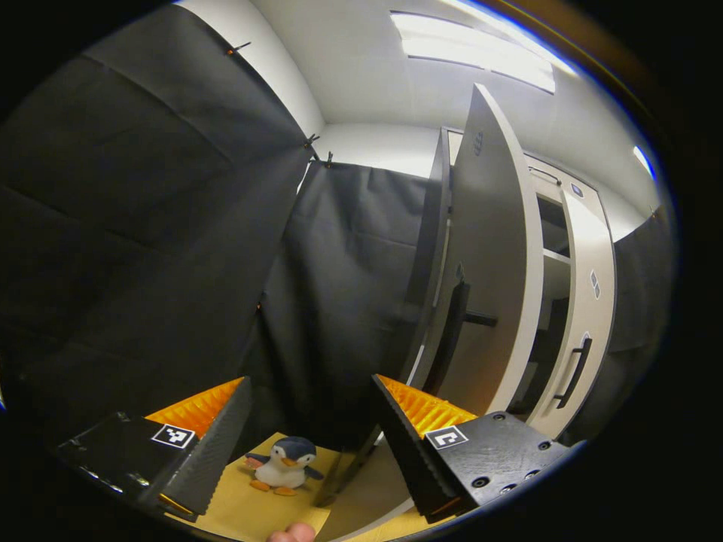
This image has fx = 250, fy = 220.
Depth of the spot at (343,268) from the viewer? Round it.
90 cm.
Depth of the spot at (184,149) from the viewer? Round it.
38 cm.
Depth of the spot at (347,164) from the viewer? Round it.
106 cm.
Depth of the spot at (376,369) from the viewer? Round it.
79 cm.
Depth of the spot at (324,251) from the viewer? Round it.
91 cm.
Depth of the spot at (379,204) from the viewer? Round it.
100 cm.
